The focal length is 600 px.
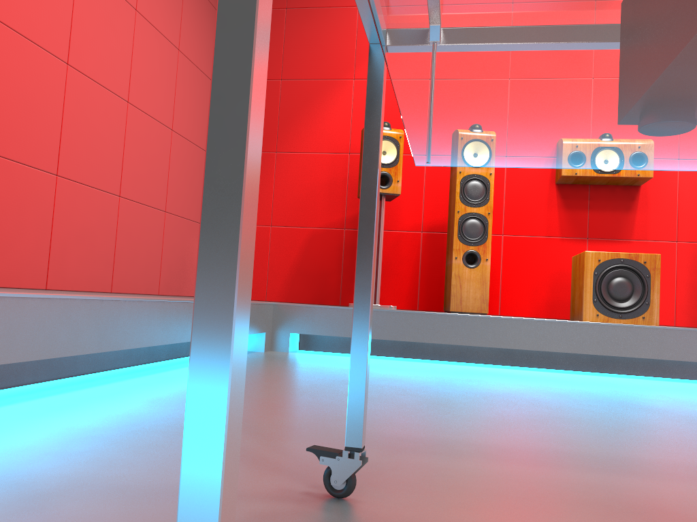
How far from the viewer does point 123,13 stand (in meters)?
3.08

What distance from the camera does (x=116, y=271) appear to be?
3122 mm

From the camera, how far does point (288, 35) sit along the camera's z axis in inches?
161

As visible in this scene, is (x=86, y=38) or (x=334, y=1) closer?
(x=86, y=38)

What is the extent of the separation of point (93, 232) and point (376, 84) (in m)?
2.41

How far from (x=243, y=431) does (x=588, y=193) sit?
306 cm

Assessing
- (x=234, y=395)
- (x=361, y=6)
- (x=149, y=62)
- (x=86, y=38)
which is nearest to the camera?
(x=234, y=395)

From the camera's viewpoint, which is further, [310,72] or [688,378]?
[310,72]

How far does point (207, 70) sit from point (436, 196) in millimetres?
1780

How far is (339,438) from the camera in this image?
48.1 inches

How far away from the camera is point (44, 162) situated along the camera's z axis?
8.36ft

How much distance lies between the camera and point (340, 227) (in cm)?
393

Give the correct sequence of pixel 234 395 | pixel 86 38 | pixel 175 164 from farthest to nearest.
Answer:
pixel 175 164 > pixel 86 38 > pixel 234 395

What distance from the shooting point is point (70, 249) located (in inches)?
108

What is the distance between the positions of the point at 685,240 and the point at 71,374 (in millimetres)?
3340

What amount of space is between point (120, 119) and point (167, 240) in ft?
2.68

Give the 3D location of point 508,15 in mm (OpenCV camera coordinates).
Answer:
(109, -167, 409)

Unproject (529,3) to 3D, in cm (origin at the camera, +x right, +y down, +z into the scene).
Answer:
(12, -17, 39)

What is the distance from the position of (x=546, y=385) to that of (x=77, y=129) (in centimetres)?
232

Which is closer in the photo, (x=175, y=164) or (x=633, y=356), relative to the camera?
(x=633, y=356)

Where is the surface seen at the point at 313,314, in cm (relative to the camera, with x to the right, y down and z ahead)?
(-18, 27, 311)

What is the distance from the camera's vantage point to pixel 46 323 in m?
1.41

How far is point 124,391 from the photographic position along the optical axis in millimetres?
1630
